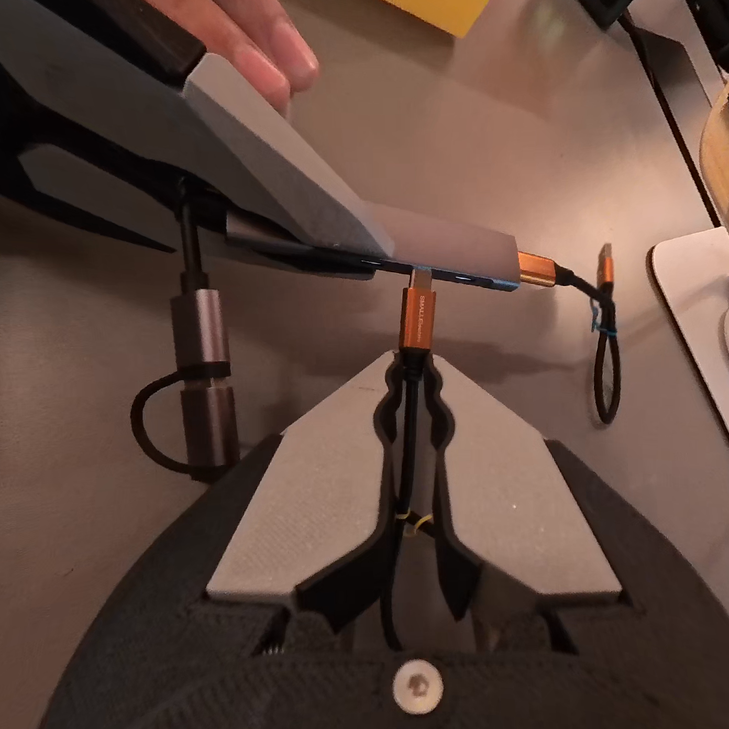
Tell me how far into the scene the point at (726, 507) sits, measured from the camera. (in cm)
25.9 centimetres

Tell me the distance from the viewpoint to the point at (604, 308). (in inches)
8.9 inches

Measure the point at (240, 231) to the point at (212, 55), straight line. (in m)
0.038 metres

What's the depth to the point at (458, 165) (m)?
0.265 metres

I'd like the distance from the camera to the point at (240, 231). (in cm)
12.6 centimetres

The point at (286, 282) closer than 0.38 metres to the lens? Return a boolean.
True

